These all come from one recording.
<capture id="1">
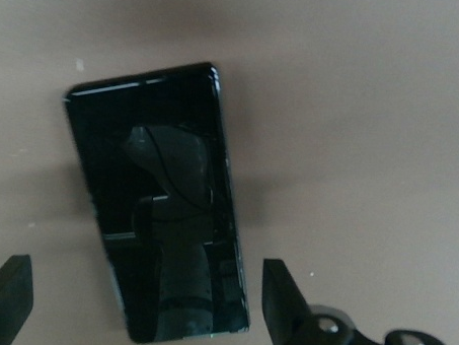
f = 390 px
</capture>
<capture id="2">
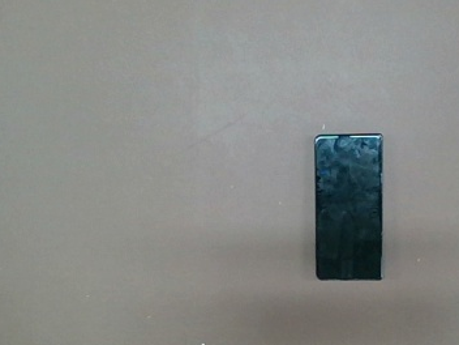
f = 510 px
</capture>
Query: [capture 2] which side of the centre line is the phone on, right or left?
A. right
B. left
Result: A
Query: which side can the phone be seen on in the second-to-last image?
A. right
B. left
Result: B
